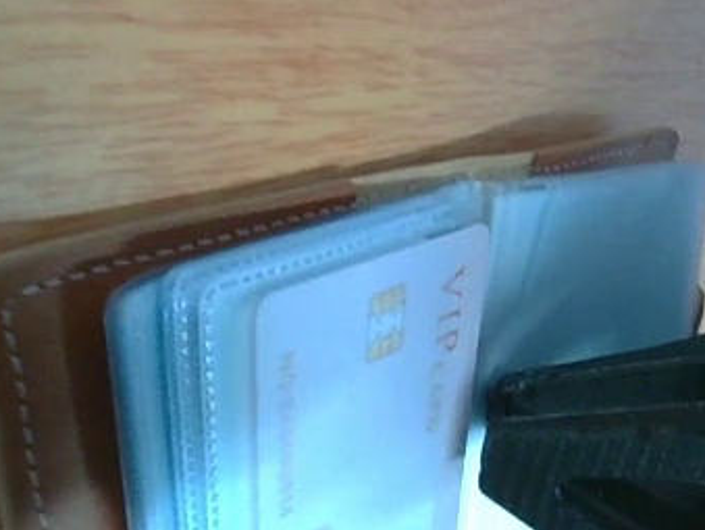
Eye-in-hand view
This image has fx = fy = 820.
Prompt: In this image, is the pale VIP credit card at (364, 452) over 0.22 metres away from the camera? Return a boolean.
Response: False

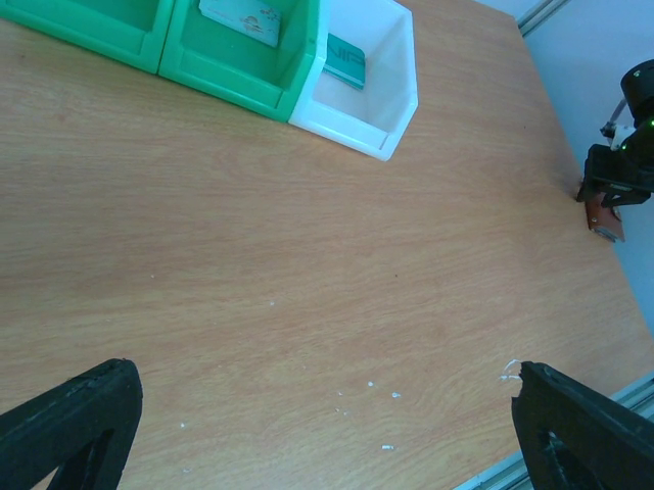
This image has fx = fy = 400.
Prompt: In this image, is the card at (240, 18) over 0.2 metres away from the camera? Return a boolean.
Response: True

